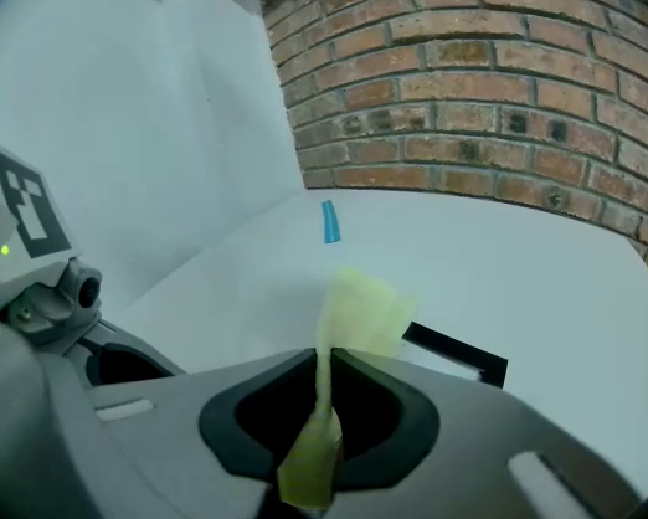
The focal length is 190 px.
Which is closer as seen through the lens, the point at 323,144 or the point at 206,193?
the point at 206,193

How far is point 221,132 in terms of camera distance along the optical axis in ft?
1.07

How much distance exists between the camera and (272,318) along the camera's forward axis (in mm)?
172

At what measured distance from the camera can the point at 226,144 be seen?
0.34 metres

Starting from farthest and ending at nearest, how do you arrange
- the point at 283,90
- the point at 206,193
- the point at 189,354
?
1. the point at 283,90
2. the point at 206,193
3. the point at 189,354

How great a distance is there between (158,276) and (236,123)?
37.4 cm

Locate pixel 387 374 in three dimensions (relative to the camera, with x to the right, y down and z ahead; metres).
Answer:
(0.028, 0.051, 0.072)

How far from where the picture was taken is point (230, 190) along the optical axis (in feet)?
1.26

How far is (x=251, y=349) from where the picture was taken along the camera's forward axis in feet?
0.48

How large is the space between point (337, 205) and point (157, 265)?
395mm

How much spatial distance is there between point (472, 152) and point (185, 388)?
0.45 meters

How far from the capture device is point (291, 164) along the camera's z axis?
48.1cm

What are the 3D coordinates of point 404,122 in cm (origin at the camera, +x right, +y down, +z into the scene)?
(15.4, -26.5, 29.3)

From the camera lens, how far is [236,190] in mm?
396

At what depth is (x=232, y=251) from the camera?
30.7 cm

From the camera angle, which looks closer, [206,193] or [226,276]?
[226,276]

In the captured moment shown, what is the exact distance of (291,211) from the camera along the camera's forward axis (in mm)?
404

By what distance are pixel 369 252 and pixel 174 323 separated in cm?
26.1

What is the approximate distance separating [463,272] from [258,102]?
21.02 inches

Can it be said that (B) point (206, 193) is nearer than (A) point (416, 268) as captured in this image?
No

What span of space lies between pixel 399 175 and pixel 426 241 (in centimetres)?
21.6

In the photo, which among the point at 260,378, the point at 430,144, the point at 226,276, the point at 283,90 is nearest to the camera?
the point at 260,378

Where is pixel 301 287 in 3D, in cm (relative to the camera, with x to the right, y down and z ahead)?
(-2.5, 3.0, 20.0)
